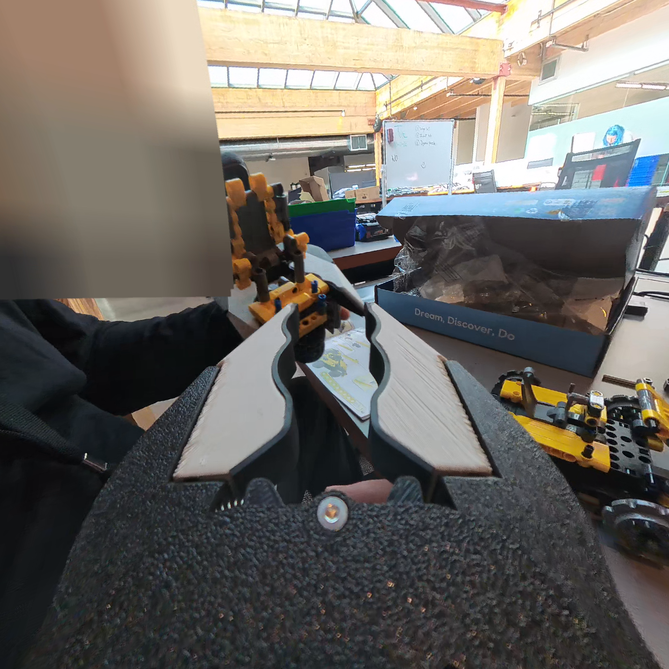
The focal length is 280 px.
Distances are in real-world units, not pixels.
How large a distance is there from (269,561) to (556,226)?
1.368 feet

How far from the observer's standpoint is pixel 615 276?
359mm

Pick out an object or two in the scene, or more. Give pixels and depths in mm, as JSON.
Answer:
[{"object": "open blue box", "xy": [507, 325], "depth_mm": 363}, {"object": "instruction booklet", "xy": [347, 369], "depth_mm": 382}]

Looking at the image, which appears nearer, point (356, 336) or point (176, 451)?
point (176, 451)

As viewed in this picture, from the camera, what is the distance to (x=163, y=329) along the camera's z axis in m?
0.35

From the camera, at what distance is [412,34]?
15.784 ft

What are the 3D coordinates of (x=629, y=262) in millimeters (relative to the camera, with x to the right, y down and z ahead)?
(349, -85, 332)

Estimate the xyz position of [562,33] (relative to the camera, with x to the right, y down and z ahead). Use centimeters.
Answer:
(373.9, -493.1, 459.5)

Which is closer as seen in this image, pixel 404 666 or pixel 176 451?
pixel 404 666

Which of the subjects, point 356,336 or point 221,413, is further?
point 356,336

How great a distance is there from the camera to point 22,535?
0.15 meters

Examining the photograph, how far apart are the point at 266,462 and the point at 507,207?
391 millimetres

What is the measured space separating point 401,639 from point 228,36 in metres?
5.97

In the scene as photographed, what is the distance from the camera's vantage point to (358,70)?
15.571 feet

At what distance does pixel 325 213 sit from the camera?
2.470 feet

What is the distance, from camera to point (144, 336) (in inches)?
13.67

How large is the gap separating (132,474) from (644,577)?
0.881 ft

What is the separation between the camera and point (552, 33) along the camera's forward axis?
4521mm
